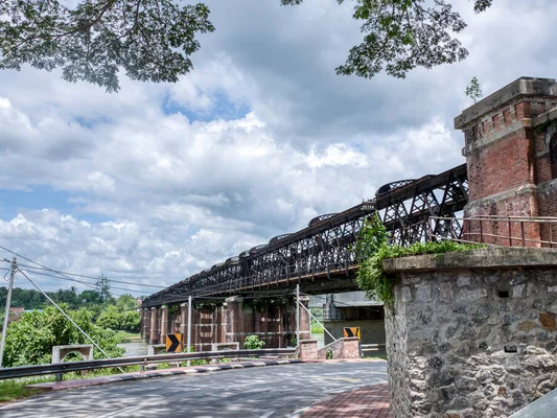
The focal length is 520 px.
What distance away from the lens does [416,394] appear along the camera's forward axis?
625 centimetres

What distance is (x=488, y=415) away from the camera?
20.2 ft

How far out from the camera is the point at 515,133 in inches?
524

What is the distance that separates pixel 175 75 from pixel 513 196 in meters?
8.82

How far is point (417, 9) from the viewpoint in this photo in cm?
1015

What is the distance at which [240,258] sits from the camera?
167 ft

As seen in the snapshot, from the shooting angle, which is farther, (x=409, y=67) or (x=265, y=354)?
(x=265, y=354)

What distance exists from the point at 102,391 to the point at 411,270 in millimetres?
9679

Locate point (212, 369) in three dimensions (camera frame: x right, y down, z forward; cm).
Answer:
(-243, 593, 1917)

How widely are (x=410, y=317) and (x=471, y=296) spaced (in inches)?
30.8

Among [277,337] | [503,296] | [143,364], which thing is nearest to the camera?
[503,296]

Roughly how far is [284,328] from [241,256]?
26.9ft

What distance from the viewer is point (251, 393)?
40.3ft

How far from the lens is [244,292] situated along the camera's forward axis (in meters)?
44.2

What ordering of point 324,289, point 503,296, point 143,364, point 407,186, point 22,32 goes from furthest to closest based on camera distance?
point 324,289, point 407,186, point 143,364, point 22,32, point 503,296

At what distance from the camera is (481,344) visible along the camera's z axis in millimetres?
6258

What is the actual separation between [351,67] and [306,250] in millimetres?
29933

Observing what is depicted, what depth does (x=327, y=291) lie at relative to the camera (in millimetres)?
38175

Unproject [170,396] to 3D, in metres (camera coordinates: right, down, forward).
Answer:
(-2.46, 4.29, 11.85)

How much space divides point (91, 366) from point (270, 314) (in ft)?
111

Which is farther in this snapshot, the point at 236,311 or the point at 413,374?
the point at 236,311

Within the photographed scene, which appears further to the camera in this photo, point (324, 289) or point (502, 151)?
point (324, 289)

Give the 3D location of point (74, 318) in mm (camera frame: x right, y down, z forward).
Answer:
(-11196, 6001, 28459)
